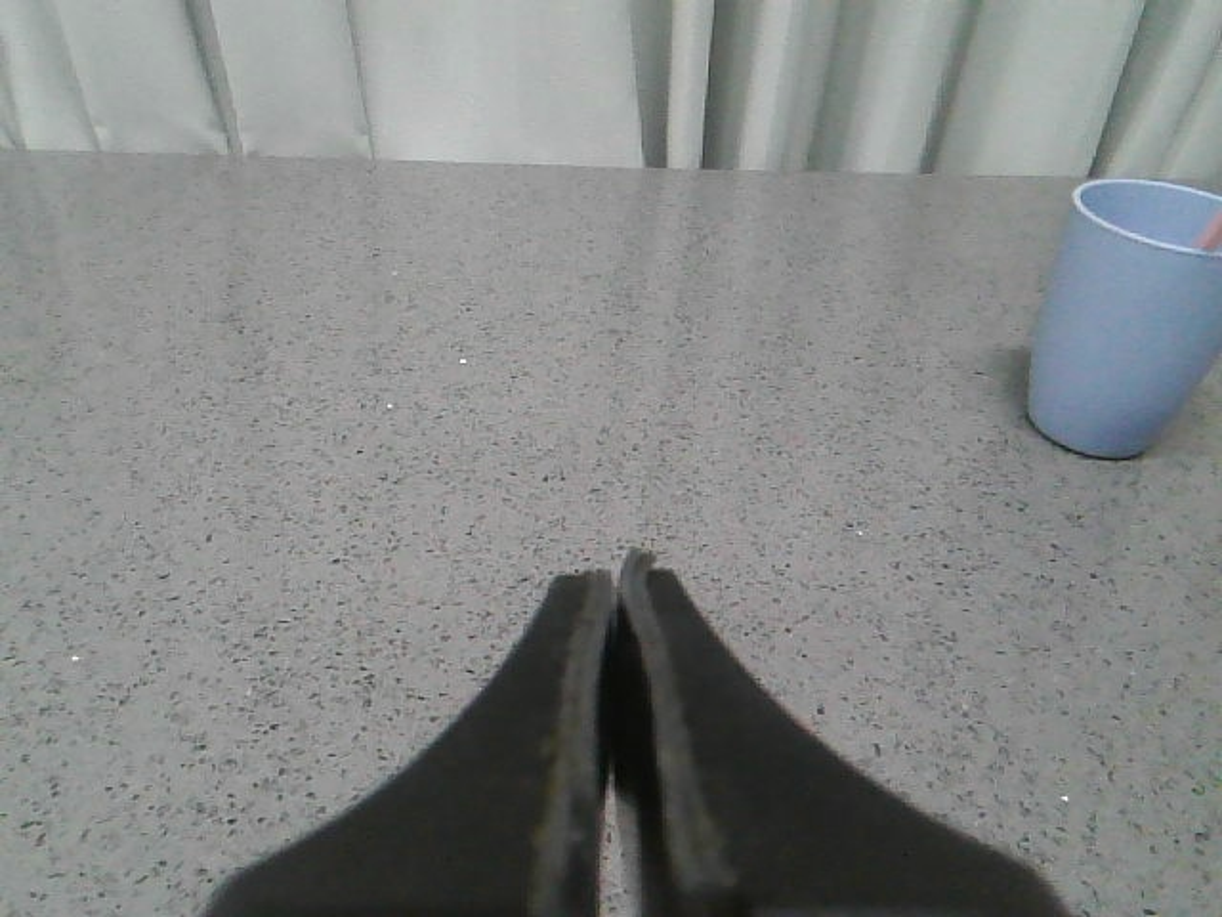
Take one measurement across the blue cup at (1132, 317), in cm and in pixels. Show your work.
Actual span ≈ 12.1 cm
Endpoints: (1102, 456), (1163, 182)
Span in pixels = √((1163 - 1102)² + (456 - 182)²) = 281 px
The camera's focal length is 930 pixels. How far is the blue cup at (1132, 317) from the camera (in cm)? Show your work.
Distance from the camera = focal length · actual span / span in pixels = 930 · 12.1 / 281 = 40.0 cm
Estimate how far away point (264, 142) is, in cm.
65.5
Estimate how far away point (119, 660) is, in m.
0.297
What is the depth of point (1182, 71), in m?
0.698
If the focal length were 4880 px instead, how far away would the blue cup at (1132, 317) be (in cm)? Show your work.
Distance from the camera = focal length · actual span / span in pixels = 4880 · 12.1 / 281 = 210.1 cm
